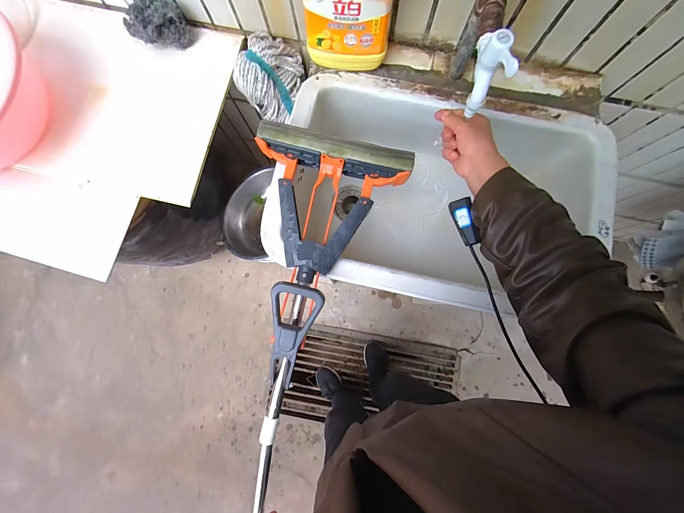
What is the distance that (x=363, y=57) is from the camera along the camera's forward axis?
544 mm

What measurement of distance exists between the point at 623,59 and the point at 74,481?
7.967 ft

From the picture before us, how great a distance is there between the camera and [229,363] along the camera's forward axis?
136.4 centimetres

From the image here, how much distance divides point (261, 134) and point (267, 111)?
0.225 m

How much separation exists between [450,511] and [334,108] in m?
0.649

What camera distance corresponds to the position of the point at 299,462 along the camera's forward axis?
50.98 inches

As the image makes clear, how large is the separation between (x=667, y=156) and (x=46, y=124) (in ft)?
5.007

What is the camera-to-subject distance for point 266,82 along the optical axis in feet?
2.071

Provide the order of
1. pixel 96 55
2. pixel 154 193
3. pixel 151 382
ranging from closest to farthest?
pixel 154 193, pixel 96 55, pixel 151 382

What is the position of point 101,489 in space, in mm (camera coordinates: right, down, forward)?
(-1101, 1070, 1326)

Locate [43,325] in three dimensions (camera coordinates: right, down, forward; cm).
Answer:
(-145.2, 33.7, 140.9)

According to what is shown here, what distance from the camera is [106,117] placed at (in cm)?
63.1

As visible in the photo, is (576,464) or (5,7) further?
(5,7)

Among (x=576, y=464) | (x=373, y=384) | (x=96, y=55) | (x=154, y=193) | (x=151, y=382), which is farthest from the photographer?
(x=151, y=382)

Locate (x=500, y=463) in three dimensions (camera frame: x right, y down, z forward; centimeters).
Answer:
(11.7, 15.2, 21.2)

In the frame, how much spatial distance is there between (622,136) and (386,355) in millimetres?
1081

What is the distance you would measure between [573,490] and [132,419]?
1.739m

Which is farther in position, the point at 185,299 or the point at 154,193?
the point at 185,299

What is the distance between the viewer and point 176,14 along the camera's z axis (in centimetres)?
61.8

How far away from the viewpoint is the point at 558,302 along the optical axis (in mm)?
301

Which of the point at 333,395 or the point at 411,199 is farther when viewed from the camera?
the point at 333,395

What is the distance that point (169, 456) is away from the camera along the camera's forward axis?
1313 millimetres

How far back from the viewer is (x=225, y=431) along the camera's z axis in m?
1.322
